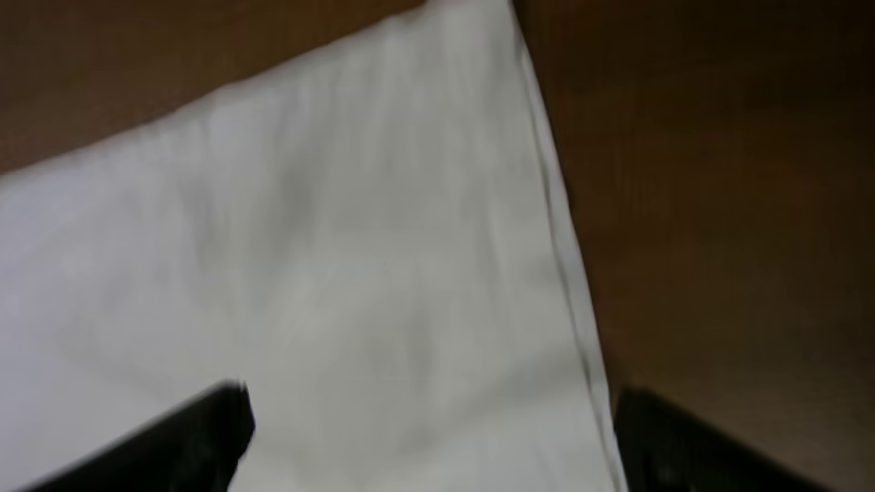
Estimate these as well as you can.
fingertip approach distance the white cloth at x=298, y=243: 13 centimetres.
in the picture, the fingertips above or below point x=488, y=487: Above.
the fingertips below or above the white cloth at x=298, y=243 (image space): Below.
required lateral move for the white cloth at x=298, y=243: Left.
